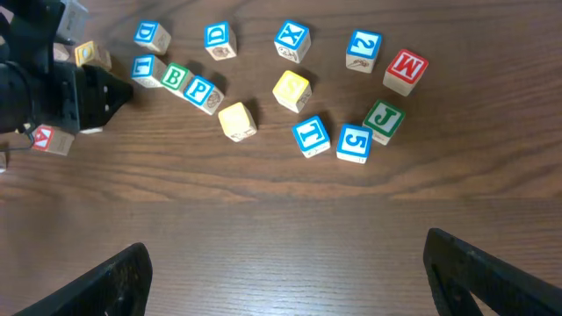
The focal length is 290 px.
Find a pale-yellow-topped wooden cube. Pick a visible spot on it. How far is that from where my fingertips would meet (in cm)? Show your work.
Where the fingertips would meet: pixel (277, 261), depth ≈ 9.5 cm
Pale-yellow-topped wooden cube: pixel (234, 120), depth ≈ 31.1 cm
Forward = object depth - fingertip depth = 31.1 - 9.5 = 21.6 cm
Right of the fingertips ≈ -4.7 cm
Down from the fingertips ≈ -7.4 cm
Distance = √(forward² + right² + down²) = √(21.6² + (-4.7)² + (-7.4)²) = 23.3 cm
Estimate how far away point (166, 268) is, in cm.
32.5
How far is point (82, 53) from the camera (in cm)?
38.0
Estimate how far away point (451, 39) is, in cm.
30.8
